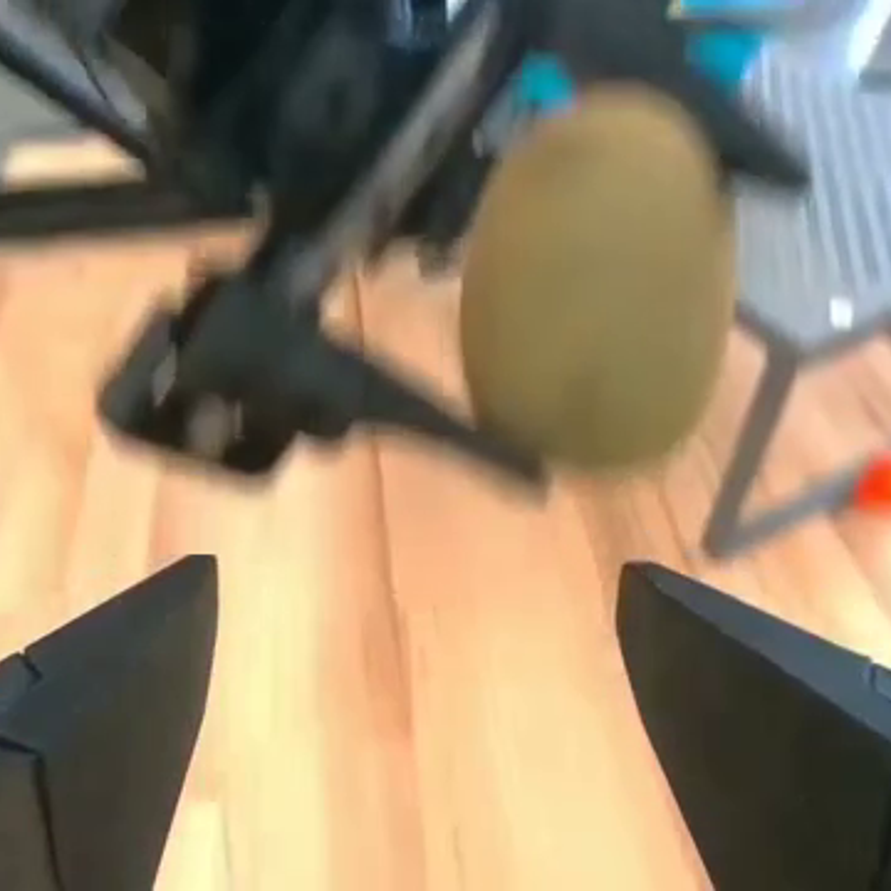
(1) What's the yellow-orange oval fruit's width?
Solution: 5.0 centimetres
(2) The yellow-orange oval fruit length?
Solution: 7.0 centimetres
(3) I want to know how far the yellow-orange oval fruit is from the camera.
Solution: 14.1 centimetres
